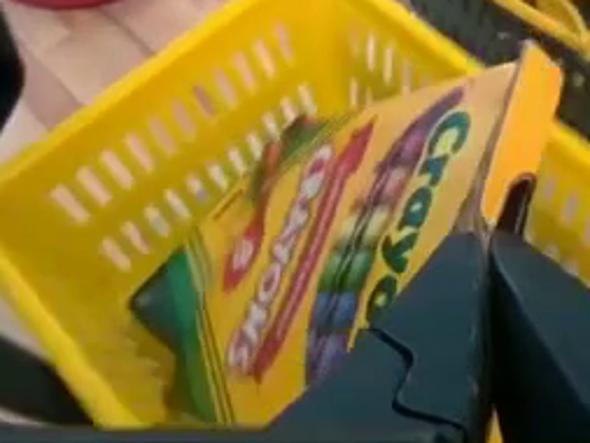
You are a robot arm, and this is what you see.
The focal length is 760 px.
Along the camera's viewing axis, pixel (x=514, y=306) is 8 centimeters out.
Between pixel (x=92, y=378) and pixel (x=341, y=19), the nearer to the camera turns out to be pixel (x=92, y=378).
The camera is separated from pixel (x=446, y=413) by 6 centimeters.
